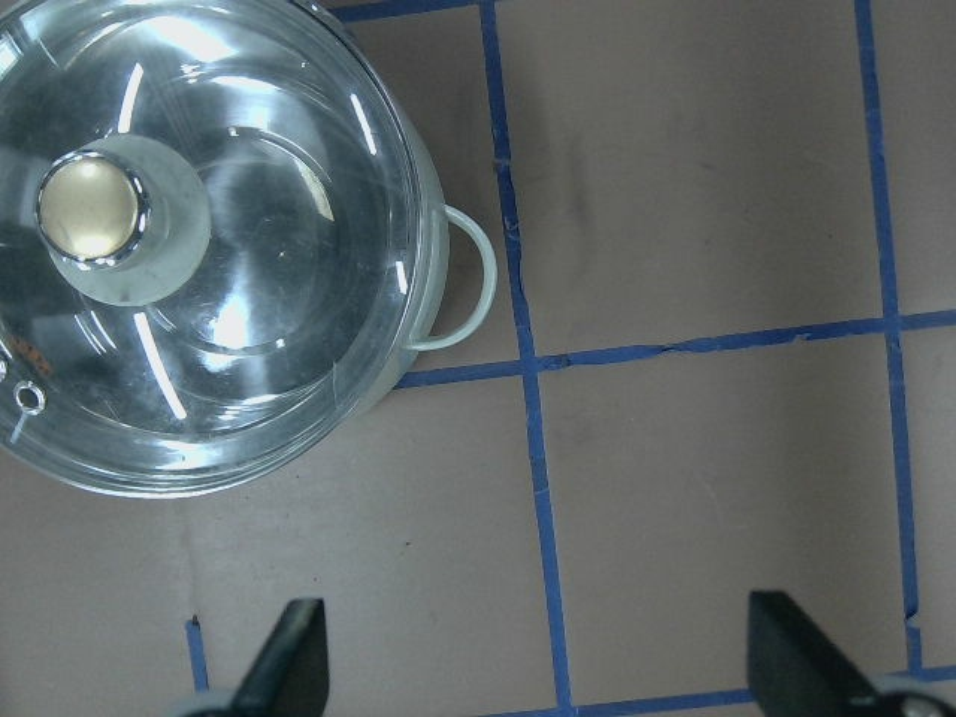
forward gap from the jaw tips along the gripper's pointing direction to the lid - 121 mm
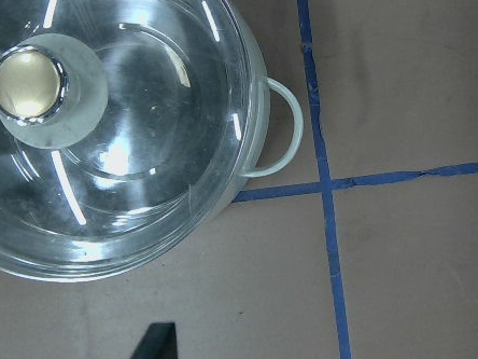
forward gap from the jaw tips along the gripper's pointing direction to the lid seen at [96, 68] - 154 mm
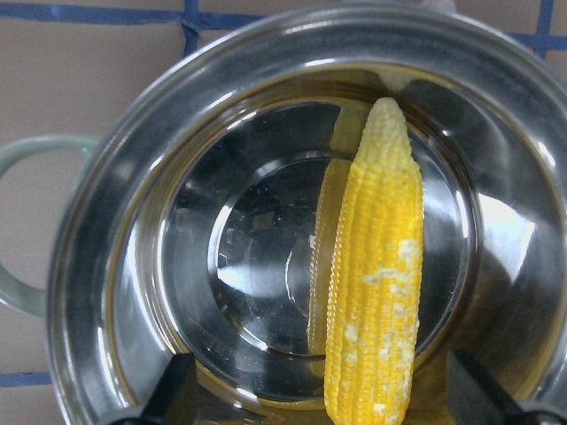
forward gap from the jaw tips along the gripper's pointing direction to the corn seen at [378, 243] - 58 mm
